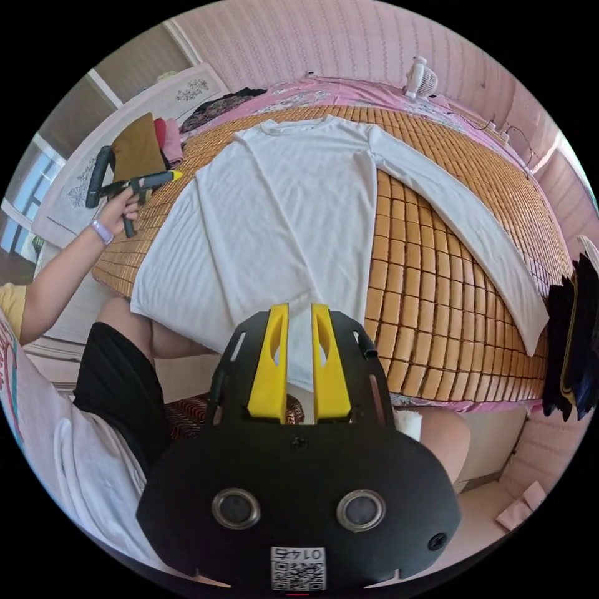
- Which one is farther, camera-wise: the point at (398, 333) or the point at (171, 277)? Tell me briefly.
- My answer is the point at (171, 277).
- Not the pixel distance, the real one: how far is the point at (392, 336) from the point at (361, 285)? In millimeters, please. Tell me briefly.
- It's about 74 millimeters.
- Can you tell how far the point at (361, 285) is from the camera? In millimeters, please. Tell me briefly.
- I'd say 211 millimeters.
- In this picture, how far from the camera is the point at (392, 336)? In millimeters, please. Tell me briefly.
- That's 194 millimeters.
- Depth order question: does the point at (440, 355) come after the point at (359, 196) going away from the camera?
- no
